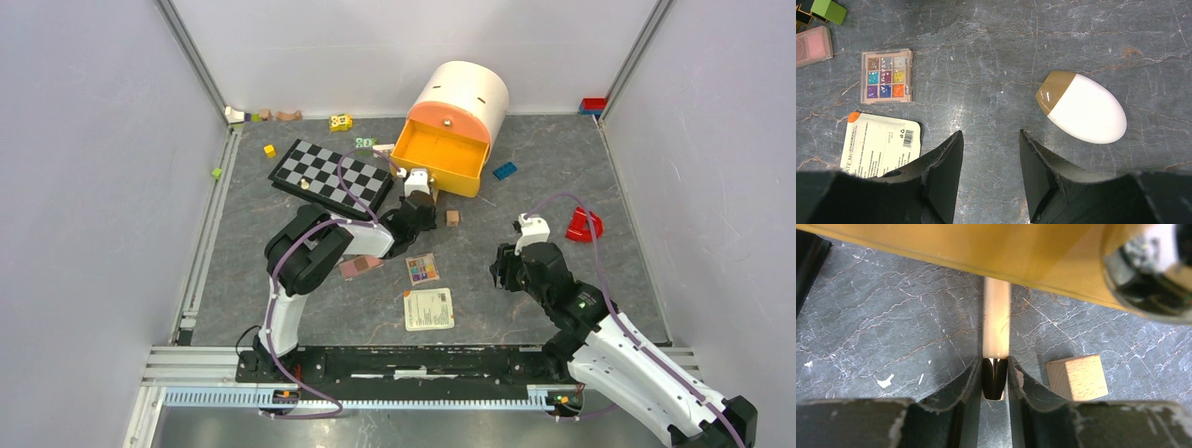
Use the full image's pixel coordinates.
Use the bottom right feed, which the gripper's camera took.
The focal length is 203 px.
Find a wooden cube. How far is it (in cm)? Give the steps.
Pixel: (1076, 375)
Endpoints: (1049, 385), (1103, 373)
Size in pixels = √((1103 - 1049)² + (385 - 373)²) = 55 px
Real size ≈ 4.0 cm
Distance from the camera = focal length · real size / size in pixels = 203 · 4.0 / 55 = 14.8 cm
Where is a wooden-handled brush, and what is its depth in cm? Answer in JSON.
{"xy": [996, 313], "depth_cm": 14.5}
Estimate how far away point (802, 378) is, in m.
0.124
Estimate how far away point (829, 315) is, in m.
0.133
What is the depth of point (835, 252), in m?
0.140
